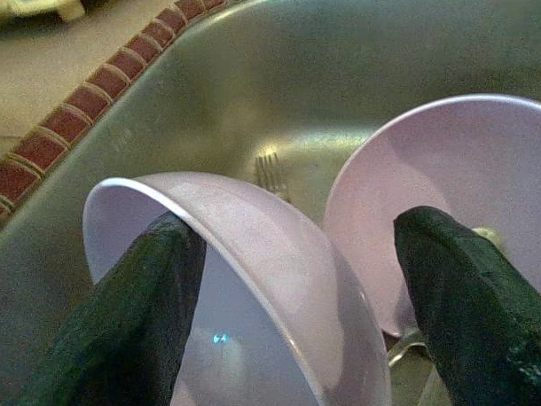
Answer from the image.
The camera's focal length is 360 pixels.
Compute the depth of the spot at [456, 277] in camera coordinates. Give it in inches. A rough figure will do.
3 in
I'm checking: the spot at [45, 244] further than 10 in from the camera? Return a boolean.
False
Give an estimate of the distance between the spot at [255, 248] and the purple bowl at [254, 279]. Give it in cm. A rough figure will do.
1 cm
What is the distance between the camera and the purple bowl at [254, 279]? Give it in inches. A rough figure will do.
3 in
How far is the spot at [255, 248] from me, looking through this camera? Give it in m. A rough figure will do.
0.08 m
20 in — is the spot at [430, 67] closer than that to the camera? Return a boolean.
True
